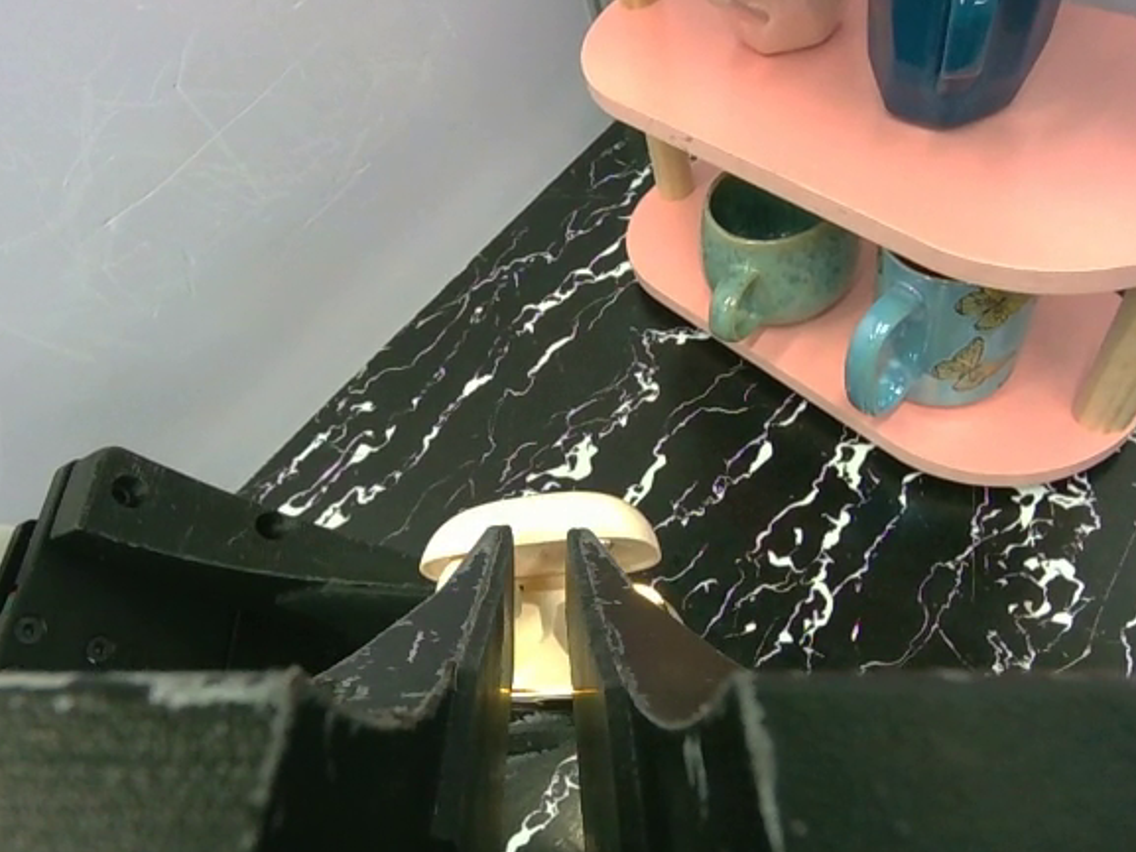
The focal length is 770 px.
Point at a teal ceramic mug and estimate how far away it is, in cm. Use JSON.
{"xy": [778, 264], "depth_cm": 48.4}
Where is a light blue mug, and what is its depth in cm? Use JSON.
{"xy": [936, 343], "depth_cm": 42.5}
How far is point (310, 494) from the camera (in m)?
0.629
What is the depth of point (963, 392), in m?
0.456
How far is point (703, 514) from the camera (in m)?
0.517
